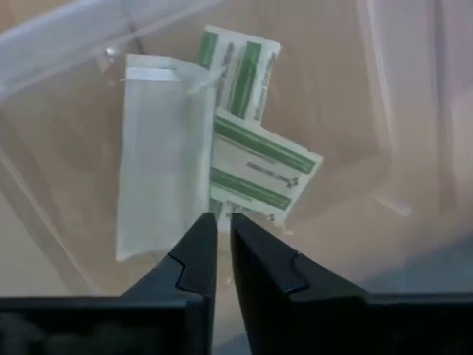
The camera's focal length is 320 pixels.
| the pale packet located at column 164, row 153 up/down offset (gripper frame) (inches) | up 0.7 |
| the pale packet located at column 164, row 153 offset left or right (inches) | left 1.0 |
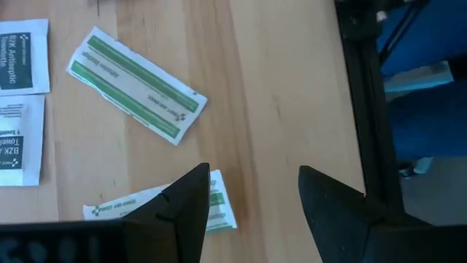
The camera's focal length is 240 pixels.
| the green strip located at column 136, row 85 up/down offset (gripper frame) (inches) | up 1.3 |
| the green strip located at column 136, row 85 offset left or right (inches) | left 2.8 |
